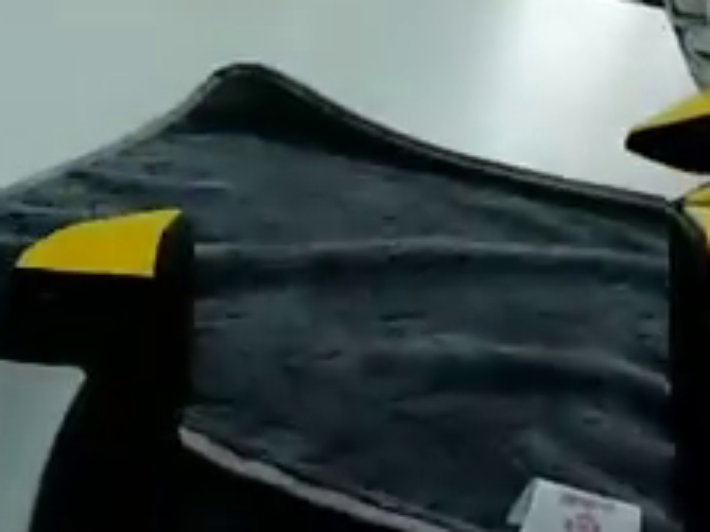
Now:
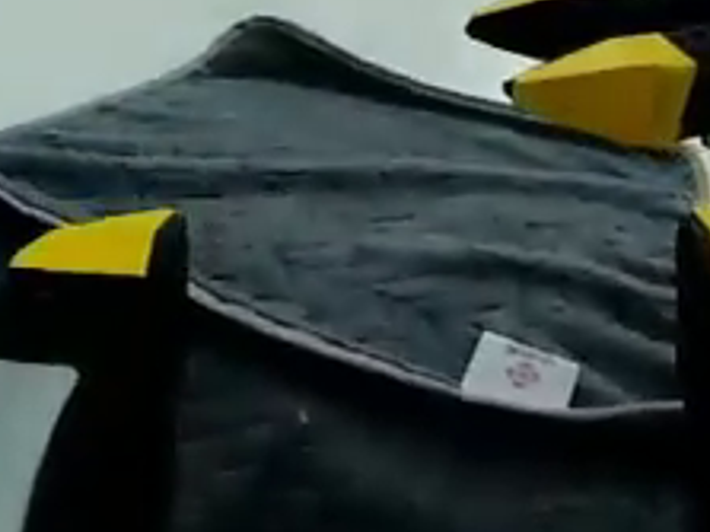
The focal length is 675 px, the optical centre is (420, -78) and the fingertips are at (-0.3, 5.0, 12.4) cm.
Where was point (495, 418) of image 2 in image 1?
out of view
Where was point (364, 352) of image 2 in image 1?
[394, 508]
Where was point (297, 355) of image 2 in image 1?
[326, 519]
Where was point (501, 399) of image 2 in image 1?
out of view
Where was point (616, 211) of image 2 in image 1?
[639, 294]
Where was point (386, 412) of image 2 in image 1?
out of view
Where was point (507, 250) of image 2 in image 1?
[531, 350]
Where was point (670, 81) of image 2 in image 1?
out of view
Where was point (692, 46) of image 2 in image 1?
out of view
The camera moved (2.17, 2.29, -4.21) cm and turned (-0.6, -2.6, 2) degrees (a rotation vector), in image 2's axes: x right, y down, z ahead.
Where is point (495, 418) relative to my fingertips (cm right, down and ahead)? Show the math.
Same point in image 1: out of view, so can't triangulate
Depth ≈ 14.0 cm
Right of the camera ≈ 1.9 cm
Down from the camera ≈ 12.9 cm
Offset = (right, down, depth) - fingertips = (1.9, 12.9, 14.0) - (-0.3, 5.0, 12.4) = (2.2, 7.9, 1.6) cm
Between the fingers? no
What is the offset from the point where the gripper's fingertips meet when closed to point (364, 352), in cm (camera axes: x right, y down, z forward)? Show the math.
Same point in image 1: (394, 508)
Lens distortion: too large to triangulate
Depth ≈ 16.3 cm
Right of the camera ≈ -1.6 cm
Down from the camera ≈ 12.2 cm
Offset = (right, down, depth) - fingertips = (-1.6, 12.2, 16.3) - (-0.3, 5.0, 12.4) = (-1.3, 7.2, 3.9) cm
Between the fingers? no
